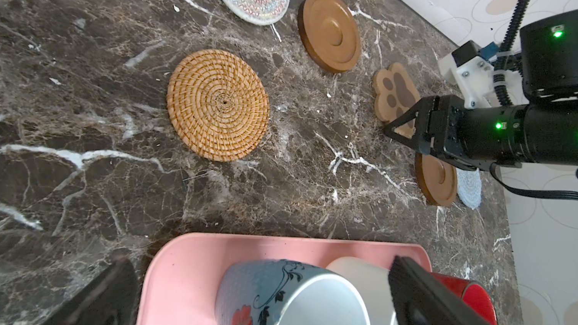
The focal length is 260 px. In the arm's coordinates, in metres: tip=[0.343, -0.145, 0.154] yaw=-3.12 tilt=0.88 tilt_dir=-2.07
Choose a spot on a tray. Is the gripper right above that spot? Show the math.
Tray: at (175, 324)
Spot straight below the gripper: (168, 236)
Error right in the picture ≈ 0.010 m
Error up in the picture ≈ -0.060 m
Picture right, in the arm's axes = (cos(yaw), sin(yaw)) = (cos(-3.12), sin(-3.12)) = (-1.000, -0.022)
Picture up, in the arm's axes = (-sin(yaw), cos(yaw)) = (0.022, -1.000)
Move = error right × picture right + error up × picture up = 0.010 × (-1.000, -0.022) + (-0.060) × (0.022, -1.000) = (-0.011, 0.060) m
Goal = tip + move = (0.343, -0.145) + (-0.011, 0.060) = (0.332, -0.085) m
Distance to move = √((-0.011)² + 0.060²) = 0.061 m
Lined up (within 0.02 m)? 0.061 ≥ 0.02, so no
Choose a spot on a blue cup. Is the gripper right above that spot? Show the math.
Blue cup: at (267, 321)
Spot straight below the gripper: (168, 236)
Error right in the picture ≈ 0.032 m
Error up in the picture ≈ -0.033 m
Picture right, in the arm's axes = (cos(yaw), sin(yaw)) = (cos(-3.12), sin(-3.12)) = (-1.000, -0.022)
Picture up, in the arm's axes = (-sin(yaw), cos(yaw)) = (0.022, -1.000)
Move = error right × picture right + error up × picture up = 0.032 × (-1.000, -0.022) + (-0.033) × (0.022, -1.000) = (-0.033, 0.032) m
Goal = tip + move = (0.343, -0.145) + (-0.033, 0.032) = (0.310, -0.113) m
Distance to move = √((-0.033)² + 0.032²) = 0.046 m
Lined up (within 0.02 m)? 0.046 ≥ 0.02, so no
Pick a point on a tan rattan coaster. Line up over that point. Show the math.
Tan rattan coaster: at (216, 97)
Spot straight below the gripper: (168, 236)
Error right in the picture ≈ 0.033 m
Error up in the picture ≈ 0.118 m
Picture right, in the arm's axes = (cos(yaw), sin(yaw)) = (cos(-3.12), sin(-3.12)) = (-1.000, -0.022)
Picture up, in the arm's axes = (-sin(yaw), cos(yaw)) = (0.022, -1.000)
Move = error right × picture right + error up × picture up = 0.033 × (-1.000, -0.022) + 0.118 × (0.022, -1.000) = (-0.030, -0.119) m
Goal = tip + move = (0.343, -0.145) + (-0.030, -0.119) = (0.313, -0.264) m
Distance to move = √((-0.030)² + (-0.119)²) = 0.123 m
Lined up before moving (within 0.02 m)? 0.123 ≥ 0.02, so no
